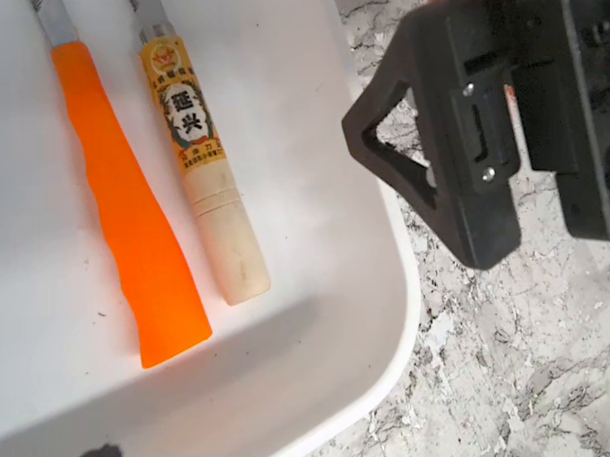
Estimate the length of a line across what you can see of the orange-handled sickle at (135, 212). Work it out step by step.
Actual span ≈ 14.3 cm
Edges: (86, 47), (178, 354)
Span in pixels = √((178 − 86)² + (354 − 47)²) = 320 px
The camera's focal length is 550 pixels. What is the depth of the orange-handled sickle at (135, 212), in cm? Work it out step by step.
Distance = focal length × actual span ÷ span in pixels = 550 × 14.3 ÷ 320 = 24.6 cm
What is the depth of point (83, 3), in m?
0.27
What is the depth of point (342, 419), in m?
0.23
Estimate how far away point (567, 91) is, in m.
0.13
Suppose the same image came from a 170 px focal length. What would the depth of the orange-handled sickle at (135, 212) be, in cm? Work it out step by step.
Distance = focal length × actual span ÷ span in pixels = 170 × 14.3 ÷ 320 = 7.6 cm
